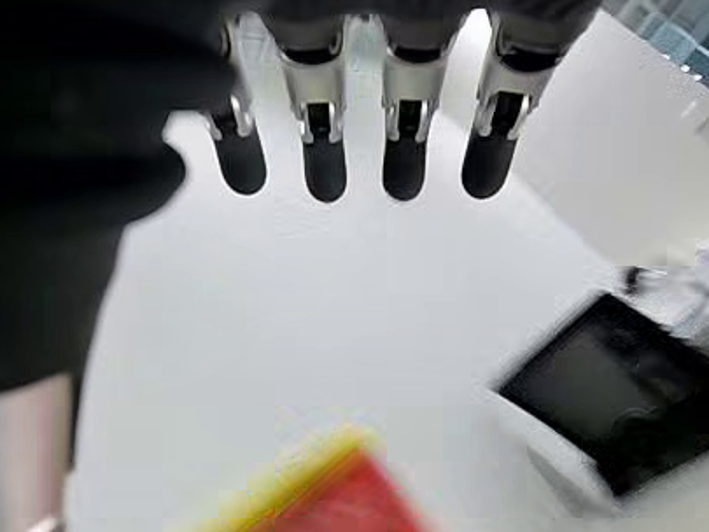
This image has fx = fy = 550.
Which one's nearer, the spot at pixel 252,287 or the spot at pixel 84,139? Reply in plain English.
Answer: Out of the spot at pixel 252,287 and the spot at pixel 84,139, closest to the camera is the spot at pixel 84,139.
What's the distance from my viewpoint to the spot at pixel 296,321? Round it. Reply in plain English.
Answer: As far as I can tell, the spot at pixel 296,321 is 101 cm from the camera.
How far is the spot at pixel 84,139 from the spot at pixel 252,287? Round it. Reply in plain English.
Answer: The 3D distance between the spot at pixel 84,139 and the spot at pixel 252,287 comes to 99 cm.
